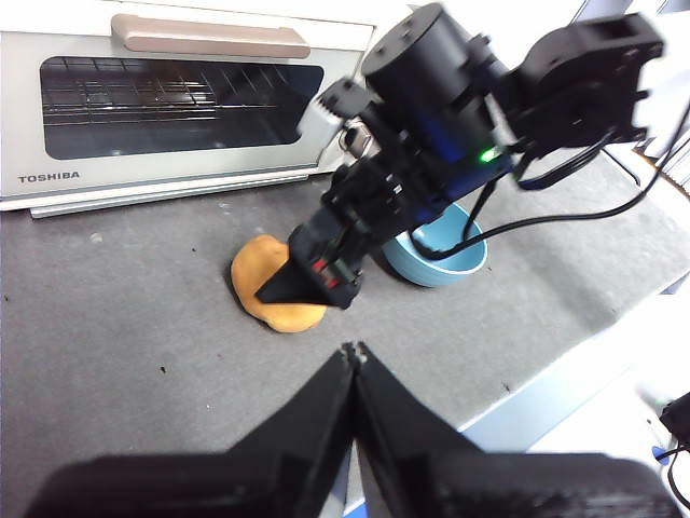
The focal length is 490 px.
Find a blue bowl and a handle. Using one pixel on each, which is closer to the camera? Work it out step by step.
Blue bowl: pixel (442, 232), depth ~ 56.3 cm
Handle: pixel (142, 35), depth ~ 30.0 cm
Depths: 30.0 < 56.3
Answer: handle
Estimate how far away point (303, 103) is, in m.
0.455
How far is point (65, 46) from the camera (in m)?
0.306
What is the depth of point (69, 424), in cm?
32.3
